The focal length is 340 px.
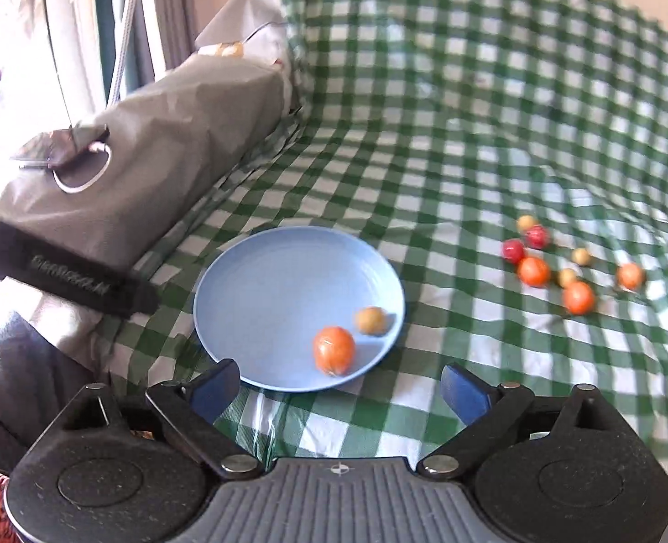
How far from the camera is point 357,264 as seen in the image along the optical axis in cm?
36.1

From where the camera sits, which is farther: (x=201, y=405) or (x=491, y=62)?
(x=491, y=62)

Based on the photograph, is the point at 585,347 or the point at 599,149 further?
the point at 599,149

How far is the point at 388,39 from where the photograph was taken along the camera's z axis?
0.540 metres

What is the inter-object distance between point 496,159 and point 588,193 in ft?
0.583

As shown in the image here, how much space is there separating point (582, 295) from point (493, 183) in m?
0.264

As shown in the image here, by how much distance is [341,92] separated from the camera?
61.0cm

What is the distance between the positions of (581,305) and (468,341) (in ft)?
0.514

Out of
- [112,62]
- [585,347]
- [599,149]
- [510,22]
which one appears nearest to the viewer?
[585,347]

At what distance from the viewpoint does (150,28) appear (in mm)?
597

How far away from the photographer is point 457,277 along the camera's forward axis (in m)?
0.369

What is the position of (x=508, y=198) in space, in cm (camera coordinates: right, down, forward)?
(27.4, -11.8, 48.0)

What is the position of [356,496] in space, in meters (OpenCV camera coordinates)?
(0.004, 0.037, 0.048)

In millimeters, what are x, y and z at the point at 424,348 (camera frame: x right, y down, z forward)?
(83, 71, 302)

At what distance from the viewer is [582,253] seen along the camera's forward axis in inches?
14.92

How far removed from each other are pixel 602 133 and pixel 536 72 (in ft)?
0.589

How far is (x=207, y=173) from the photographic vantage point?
17.27 inches

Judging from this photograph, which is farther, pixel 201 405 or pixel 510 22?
pixel 510 22

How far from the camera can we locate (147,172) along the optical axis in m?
0.329

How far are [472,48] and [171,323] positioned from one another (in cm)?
66.1

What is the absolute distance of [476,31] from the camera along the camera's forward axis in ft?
1.579

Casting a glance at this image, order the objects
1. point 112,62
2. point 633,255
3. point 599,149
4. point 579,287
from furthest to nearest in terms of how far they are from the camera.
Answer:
1. point 112,62
2. point 599,149
3. point 633,255
4. point 579,287

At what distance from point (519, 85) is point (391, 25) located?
10.50 inches
